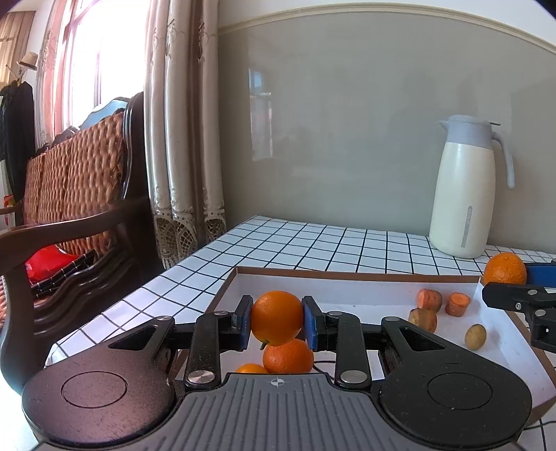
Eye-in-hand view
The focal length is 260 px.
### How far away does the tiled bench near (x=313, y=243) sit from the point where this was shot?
50.7 centimeters

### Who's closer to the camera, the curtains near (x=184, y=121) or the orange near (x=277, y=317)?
the orange

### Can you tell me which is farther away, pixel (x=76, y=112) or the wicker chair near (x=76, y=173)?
pixel (x=76, y=112)

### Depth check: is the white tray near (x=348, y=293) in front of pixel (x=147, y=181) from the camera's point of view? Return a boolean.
true

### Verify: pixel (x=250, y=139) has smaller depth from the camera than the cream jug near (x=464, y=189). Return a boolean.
false

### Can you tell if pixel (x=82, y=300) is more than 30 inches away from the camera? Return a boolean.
false

